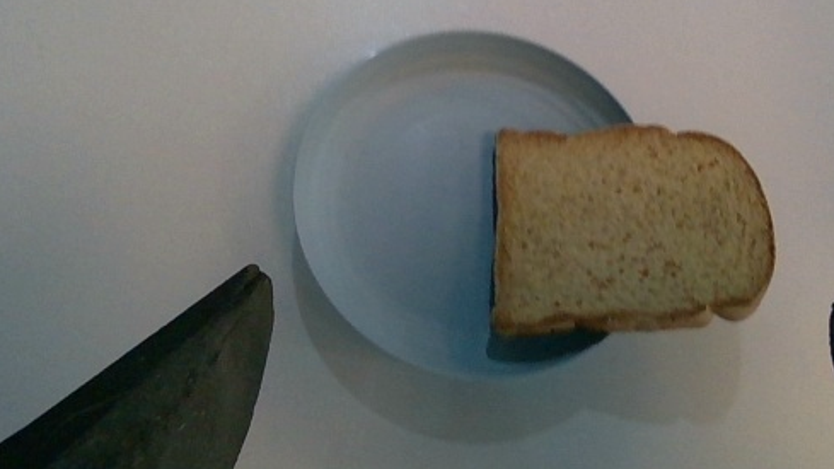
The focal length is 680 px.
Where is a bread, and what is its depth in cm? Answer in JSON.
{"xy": [633, 227], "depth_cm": 35.0}
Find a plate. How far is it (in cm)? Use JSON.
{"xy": [394, 186], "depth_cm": 37.9}
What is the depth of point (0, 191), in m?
0.35
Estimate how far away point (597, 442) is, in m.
0.33
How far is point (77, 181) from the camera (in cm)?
35.6
